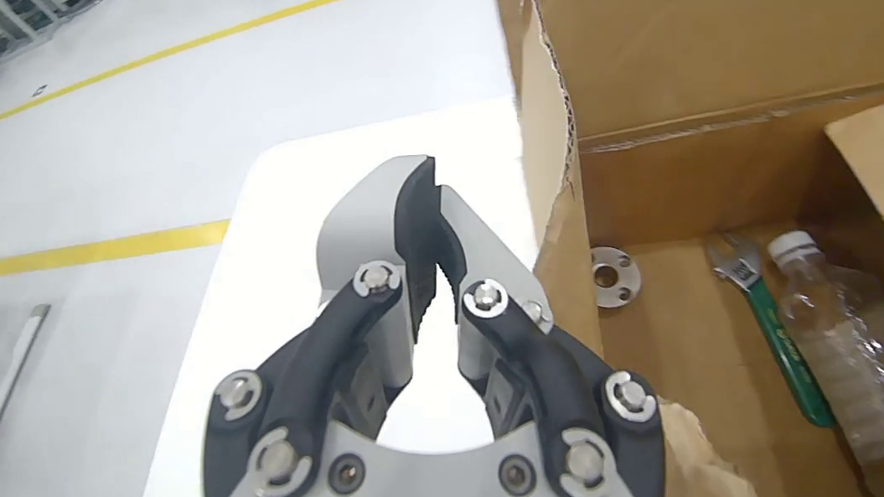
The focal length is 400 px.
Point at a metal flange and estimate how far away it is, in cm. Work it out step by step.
Pixel: (617, 276)
Endpoints: (614, 247), (620, 307)
Span in the image = √((620 − 614)² + (307 − 247)²) = 60 px
True span ≈ 5.2 cm
Distance from the camera = focal length × true span ÷ span in the image = 400 × 5.2 ÷ 60 = 34.7 cm
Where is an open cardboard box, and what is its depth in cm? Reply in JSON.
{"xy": [708, 23], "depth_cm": 22.1}
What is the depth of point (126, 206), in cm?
166.3
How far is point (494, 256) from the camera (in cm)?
10.2
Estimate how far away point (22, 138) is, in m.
2.348
